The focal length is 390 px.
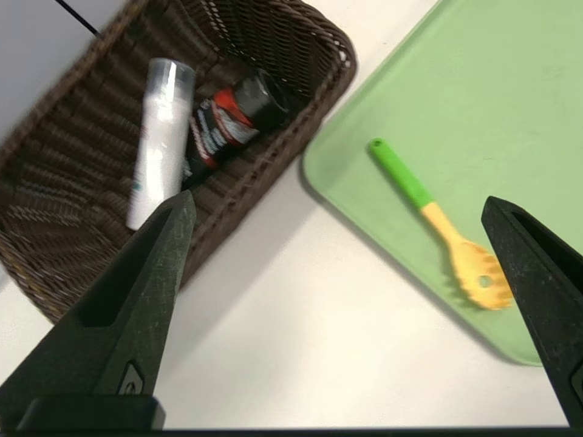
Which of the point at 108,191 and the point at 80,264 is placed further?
the point at 108,191

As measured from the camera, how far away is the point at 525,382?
0.29 meters

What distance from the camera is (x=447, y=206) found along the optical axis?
0.33m

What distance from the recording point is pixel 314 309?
340 mm

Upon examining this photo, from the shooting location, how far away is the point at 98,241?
38.0 cm

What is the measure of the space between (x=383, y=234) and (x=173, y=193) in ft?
0.62

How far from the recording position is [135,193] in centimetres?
34.4

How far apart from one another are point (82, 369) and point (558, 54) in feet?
1.36

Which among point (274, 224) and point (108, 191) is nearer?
point (274, 224)

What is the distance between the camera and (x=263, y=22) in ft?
1.08

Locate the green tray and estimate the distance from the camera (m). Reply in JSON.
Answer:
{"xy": [527, 91], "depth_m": 0.332}

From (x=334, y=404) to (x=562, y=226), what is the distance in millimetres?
234

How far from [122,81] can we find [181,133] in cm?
7.1

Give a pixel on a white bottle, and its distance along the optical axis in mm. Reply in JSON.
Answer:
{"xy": [160, 142], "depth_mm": 344}

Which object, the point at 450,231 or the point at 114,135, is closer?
the point at 450,231

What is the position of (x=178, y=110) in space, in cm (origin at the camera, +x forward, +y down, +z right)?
(34.8, -9.4, -9.8)

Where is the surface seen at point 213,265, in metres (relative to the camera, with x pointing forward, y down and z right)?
(0.374, 0.045, -0.073)

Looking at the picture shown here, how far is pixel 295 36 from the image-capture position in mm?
311

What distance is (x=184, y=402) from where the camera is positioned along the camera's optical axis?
0.35 meters

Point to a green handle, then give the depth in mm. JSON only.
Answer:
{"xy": [404, 176], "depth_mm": 329}
